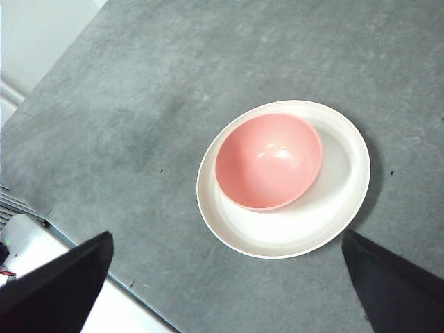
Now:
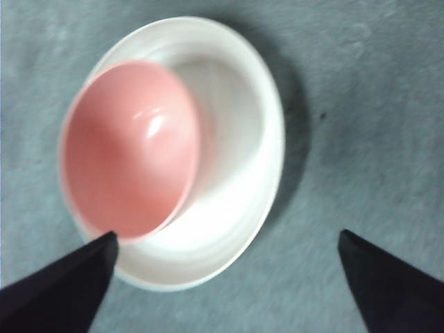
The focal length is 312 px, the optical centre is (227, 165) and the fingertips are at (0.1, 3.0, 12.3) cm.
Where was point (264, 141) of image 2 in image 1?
[351, 178]
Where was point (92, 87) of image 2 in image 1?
[246, 123]
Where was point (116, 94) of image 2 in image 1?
[258, 131]
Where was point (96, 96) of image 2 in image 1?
[244, 129]
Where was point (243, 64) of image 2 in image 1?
[341, 133]
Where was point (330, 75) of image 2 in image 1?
[398, 150]
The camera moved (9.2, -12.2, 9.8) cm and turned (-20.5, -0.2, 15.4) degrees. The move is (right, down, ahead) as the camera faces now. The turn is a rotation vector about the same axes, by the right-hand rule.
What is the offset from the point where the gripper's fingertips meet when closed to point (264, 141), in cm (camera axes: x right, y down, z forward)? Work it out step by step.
Same point in image 1: (351, 178)
Lens distortion: small
Without the rotation = (351, 178) rotated by (20.5, 0.2, -15.4) degrees = (344, 27)
Parallax in y = 27 - 141 = -114 px
Pixels from centre = 27 - 165 = -138 px
Depth = (focal length * move down - pixels from centre * move ahead) / parallax = (312 * (-12.2) - (-138) * 9.8) / (-114) = (-3806.4 - (-1352.4)) / (-114) = -2454 / (-114) = 21.5 cm
Right of the camera = (x - centre x) * depth / focal length = (264 - 227) * 21.5 / 312 = 2.5 cm
Down from the camera = (y - centre y) * depth / focal length = (141 - 165) * 21.5 / 312 = -1.7 cm
From the fingertips = (right, down, depth) - fingertips = (2.5, -1.7, 21.5) - (0.1, 3.0, 12.3) = (2.4, -4.7, 9.2) cm
Would closing now pinch that exact spot? no
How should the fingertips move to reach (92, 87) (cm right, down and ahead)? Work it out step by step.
Same point in image 1: (246, 123)
Lens distortion: small
Without the rotation = (246, 123) rotated by (20.5, 0.2, -15.4) degrees = (220, -5)
Parallax in x = 220 - 92 = 128 px
Pixels from centre = 220 - 227 = -7 px
Depth = (focal length * move right - pixels from centre * move ahead) / parallax = (312 * 9.2 - (-7) * 9.8) / 128 = (2870.4 - (-68.6)) / 128 = 2939 / 128 = 23.0 cm
Right of the camera = (x - centre x) * depth / focal length = (92 - 227) * 23.0 / 312 = -10.0 cm
Down from the camera = (y - centre y) * depth / focal length = (87 - 165) * 23.0 / 312 = -5.8 cm
From the fingertips = (right, down, depth) - fingertips = (-10.0, -5.8, 23.0) - (0.1, 3.0, 12.3) = (-10.1, -8.8, 10.7) cm
Would closing now pinch that exact spot? no
